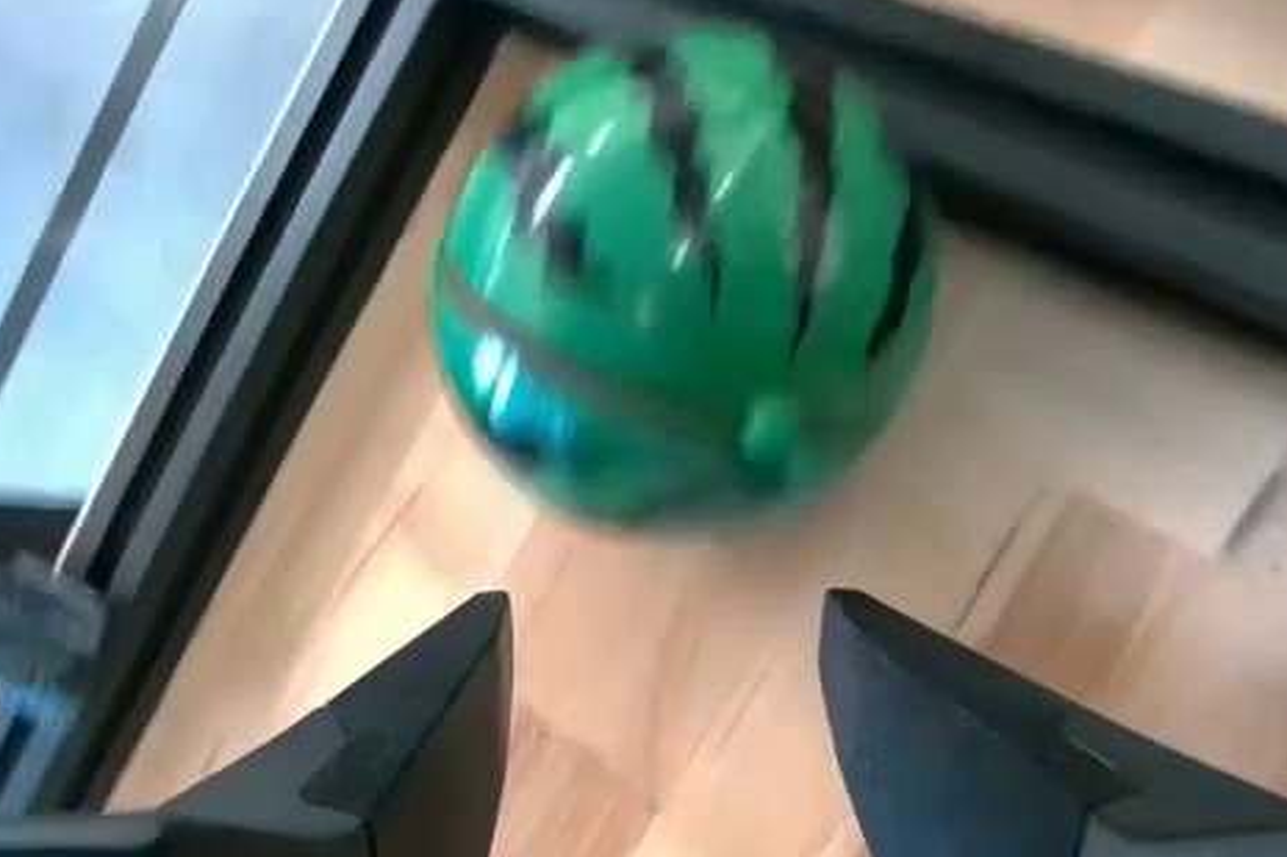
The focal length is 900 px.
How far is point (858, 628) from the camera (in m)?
0.093
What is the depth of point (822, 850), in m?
0.134
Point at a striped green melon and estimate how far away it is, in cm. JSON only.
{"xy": [683, 287], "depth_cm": 9.6}
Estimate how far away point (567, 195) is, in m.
0.097
